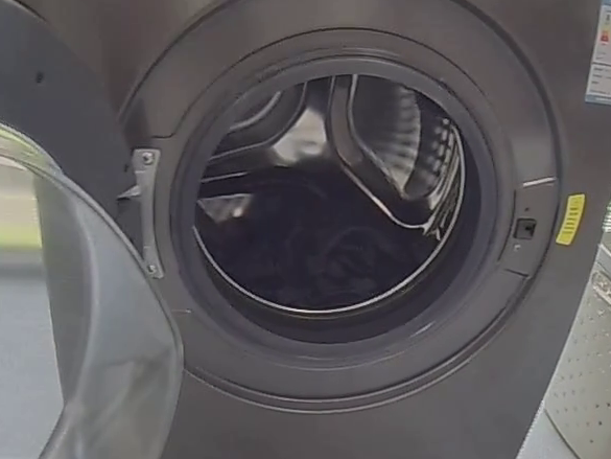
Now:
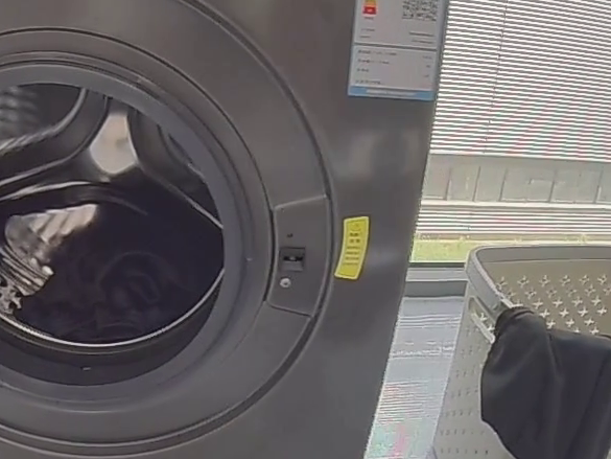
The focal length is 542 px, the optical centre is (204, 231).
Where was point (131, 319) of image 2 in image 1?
[351, 287]
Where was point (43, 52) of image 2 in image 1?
[364, 48]
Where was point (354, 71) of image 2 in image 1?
[590, 83]
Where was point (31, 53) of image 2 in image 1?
[354, 48]
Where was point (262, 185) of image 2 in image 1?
[511, 168]
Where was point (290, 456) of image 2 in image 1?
[489, 401]
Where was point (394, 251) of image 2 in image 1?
[595, 223]
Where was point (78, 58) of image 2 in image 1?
[394, 56]
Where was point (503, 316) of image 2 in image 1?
out of view
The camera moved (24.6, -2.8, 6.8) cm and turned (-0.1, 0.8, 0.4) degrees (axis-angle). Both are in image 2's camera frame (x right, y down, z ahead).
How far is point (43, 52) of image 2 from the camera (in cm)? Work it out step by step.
Same point in image 1: (364, 48)
Lens distortion: too large to triangulate
Estimated depth ≈ 37.3 cm
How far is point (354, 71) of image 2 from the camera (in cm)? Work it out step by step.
Same point in image 1: (590, 83)
Lens distortion: too large to triangulate
Estimated depth ≈ 36.6 cm
